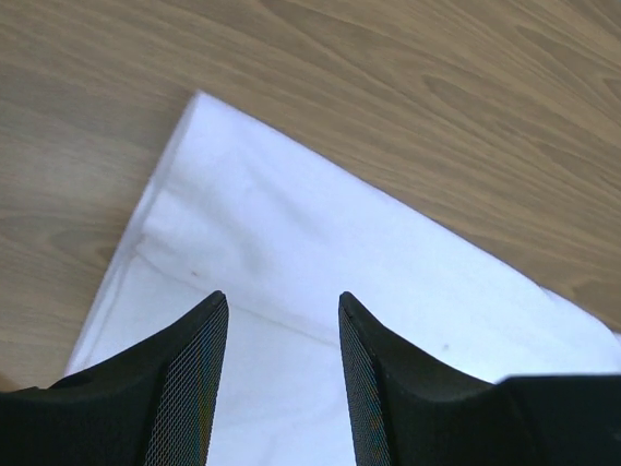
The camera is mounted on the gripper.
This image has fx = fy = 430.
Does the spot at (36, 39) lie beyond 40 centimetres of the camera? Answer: no
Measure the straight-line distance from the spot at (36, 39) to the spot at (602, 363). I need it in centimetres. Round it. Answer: roughly 46 centimetres
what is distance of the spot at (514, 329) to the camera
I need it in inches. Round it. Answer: roughly 13 inches
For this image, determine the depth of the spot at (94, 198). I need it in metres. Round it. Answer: roughly 0.23 metres
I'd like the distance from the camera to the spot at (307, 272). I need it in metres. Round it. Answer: roughly 0.27 metres
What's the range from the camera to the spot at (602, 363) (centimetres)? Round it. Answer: roughly 36 centimetres
